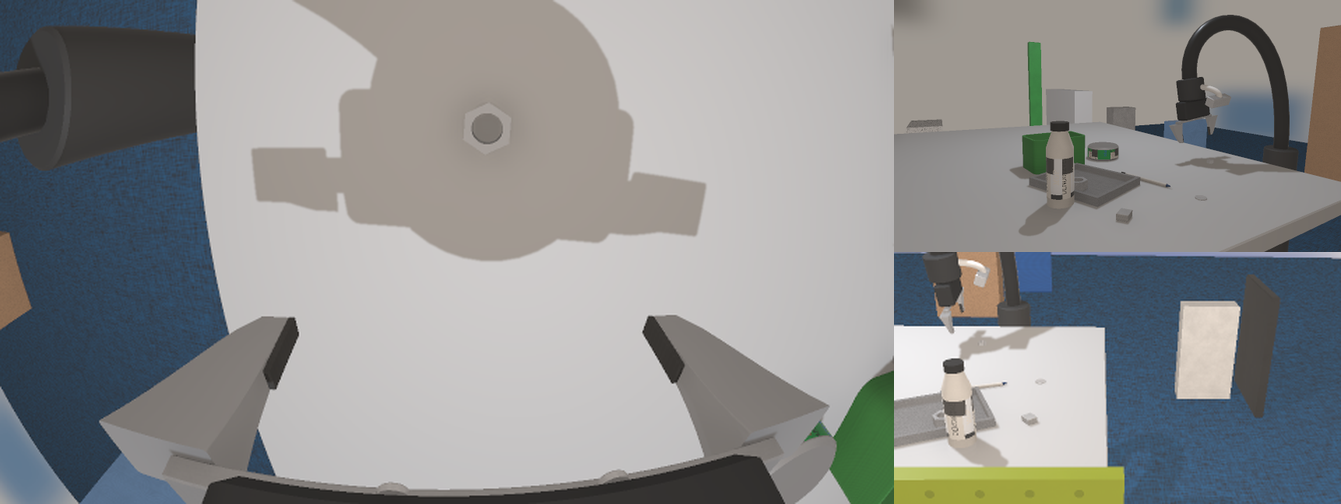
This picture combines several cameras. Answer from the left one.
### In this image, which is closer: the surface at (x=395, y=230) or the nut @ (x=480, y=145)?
The nut @ (x=480, y=145)

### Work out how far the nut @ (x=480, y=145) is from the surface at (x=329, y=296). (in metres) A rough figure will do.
0.10 metres

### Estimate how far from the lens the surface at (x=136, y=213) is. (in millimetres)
938 millimetres

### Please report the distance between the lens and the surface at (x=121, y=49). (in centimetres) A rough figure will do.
17 centimetres

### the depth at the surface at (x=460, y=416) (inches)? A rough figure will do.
8 inches

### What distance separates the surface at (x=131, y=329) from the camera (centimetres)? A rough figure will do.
112 centimetres

